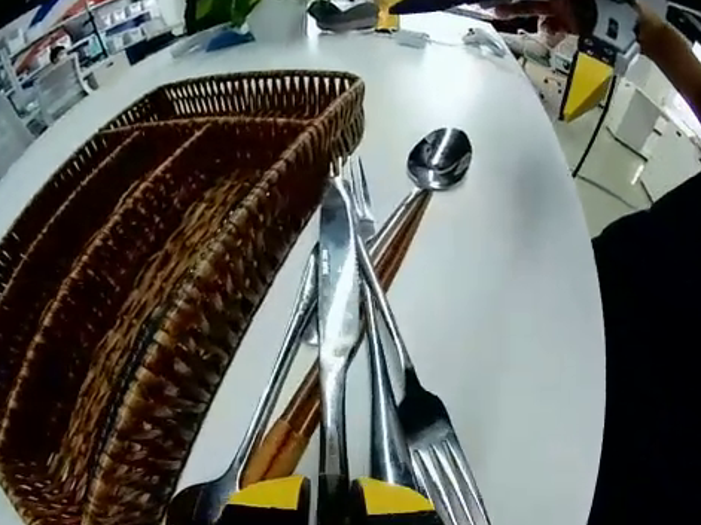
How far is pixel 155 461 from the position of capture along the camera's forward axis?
0.088m

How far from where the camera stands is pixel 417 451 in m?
0.113

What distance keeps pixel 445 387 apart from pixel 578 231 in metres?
0.173

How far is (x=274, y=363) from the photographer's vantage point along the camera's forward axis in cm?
13.9

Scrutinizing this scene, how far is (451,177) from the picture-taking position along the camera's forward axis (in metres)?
0.216

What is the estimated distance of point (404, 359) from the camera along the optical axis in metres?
0.140

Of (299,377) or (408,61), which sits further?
(408,61)

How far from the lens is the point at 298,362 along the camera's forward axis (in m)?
0.139

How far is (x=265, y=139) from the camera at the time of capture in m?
0.196

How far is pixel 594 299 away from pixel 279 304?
7.84 inches

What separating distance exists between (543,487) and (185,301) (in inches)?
6.97

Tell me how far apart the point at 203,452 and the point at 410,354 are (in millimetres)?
108

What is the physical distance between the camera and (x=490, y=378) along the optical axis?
0.134 metres

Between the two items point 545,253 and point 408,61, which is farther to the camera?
point 408,61

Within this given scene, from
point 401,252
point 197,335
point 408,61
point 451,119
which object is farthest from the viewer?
point 408,61

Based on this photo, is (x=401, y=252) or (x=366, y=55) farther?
(x=366, y=55)

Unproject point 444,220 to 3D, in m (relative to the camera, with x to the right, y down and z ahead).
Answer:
(0.060, -0.028, 0.196)

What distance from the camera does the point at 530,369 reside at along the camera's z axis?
13.6cm

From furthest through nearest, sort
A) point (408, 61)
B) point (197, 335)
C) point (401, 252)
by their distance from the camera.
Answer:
1. point (408, 61)
2. point (401, 252)
3. point (197, 335)

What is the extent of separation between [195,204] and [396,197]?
0.451ft

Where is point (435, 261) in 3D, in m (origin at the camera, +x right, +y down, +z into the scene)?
(0.048, -0.002, 0.176)

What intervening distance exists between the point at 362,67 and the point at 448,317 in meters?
0.391

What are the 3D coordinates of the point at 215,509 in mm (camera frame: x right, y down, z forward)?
(-52, 93, 85)
